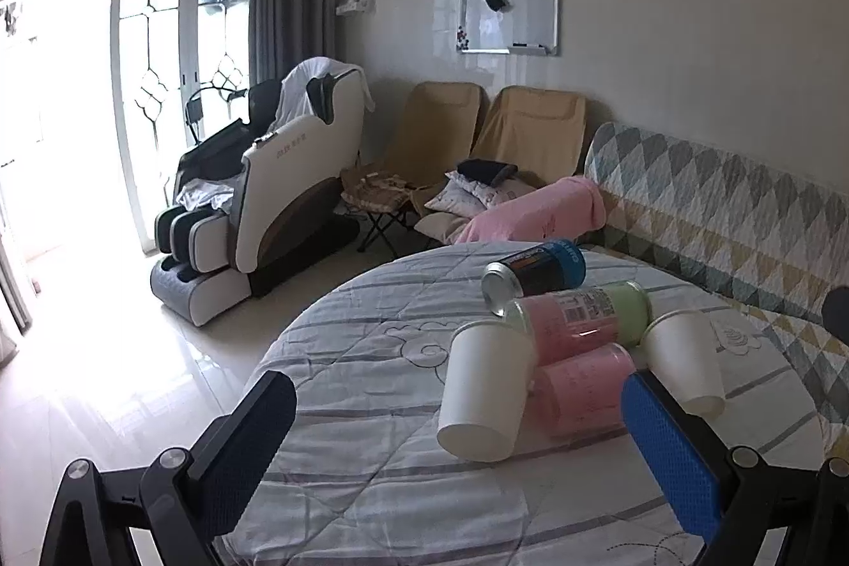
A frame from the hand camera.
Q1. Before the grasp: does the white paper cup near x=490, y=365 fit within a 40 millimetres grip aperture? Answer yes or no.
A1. No.

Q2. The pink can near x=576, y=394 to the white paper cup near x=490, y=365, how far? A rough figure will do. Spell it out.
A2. Sixty-two millimetres.

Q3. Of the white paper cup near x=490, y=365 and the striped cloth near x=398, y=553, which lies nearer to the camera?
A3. The striped cloth.

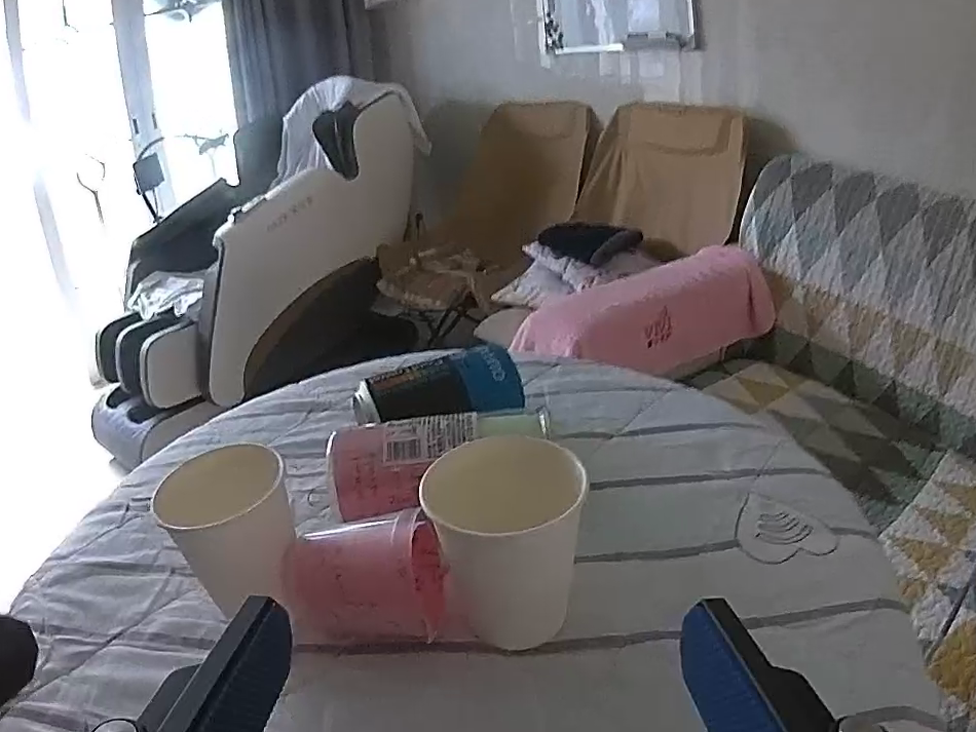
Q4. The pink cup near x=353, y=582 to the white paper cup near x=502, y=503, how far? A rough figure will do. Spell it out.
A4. Seventy-eight millimetres.

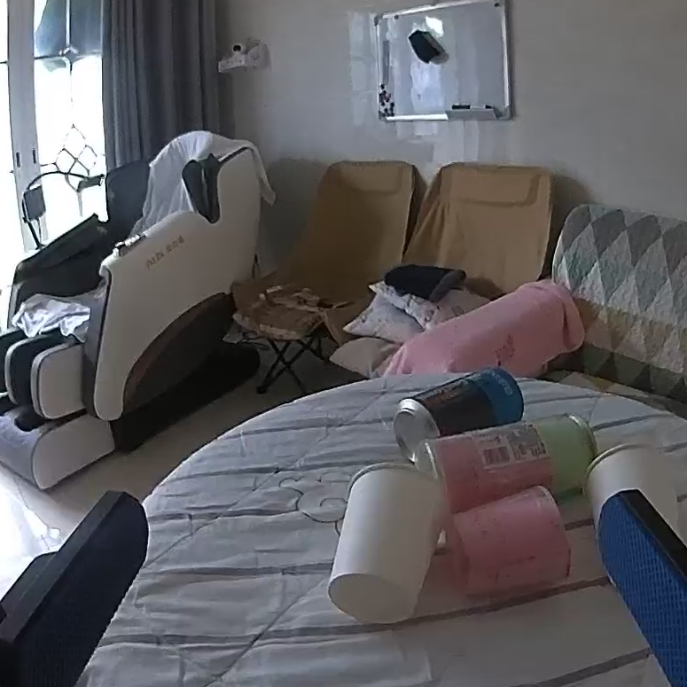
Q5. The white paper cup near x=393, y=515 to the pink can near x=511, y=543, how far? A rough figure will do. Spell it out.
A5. Seventy-three millimetres.

